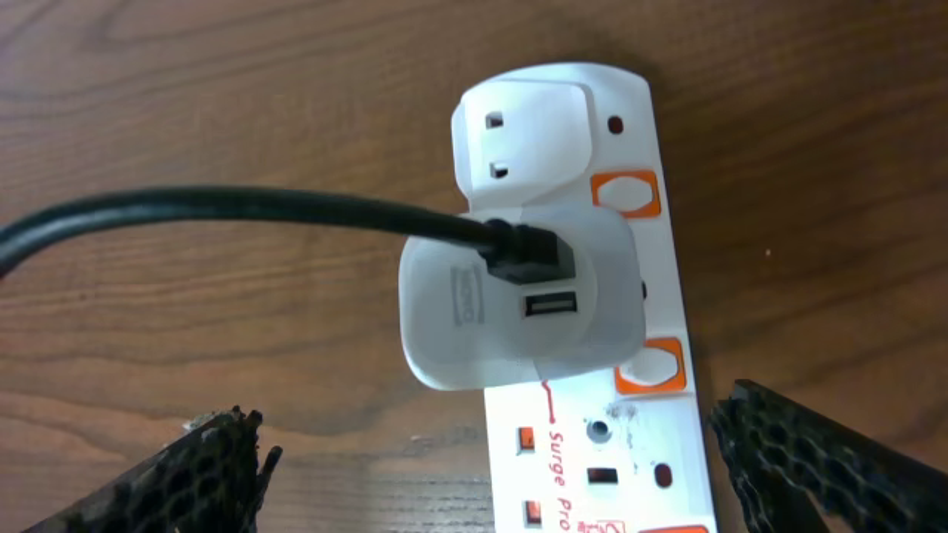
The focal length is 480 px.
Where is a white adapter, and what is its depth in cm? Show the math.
Pixel: (495, 332)
Endpoints: (400, 308), (640, 281)
Size in pixels = √((640 − 400)² + (308 − 281)²) = 242 px
Actual size ≈ 6.5 cm
Distance from the camera = focal length × actual size / size in pixels = 480 × 6.5 / 242 = 12.9 cm
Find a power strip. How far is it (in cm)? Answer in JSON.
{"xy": [594, 434], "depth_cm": 14.6}
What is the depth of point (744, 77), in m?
0.17
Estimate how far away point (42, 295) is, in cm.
27.4
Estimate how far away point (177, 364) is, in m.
0.24
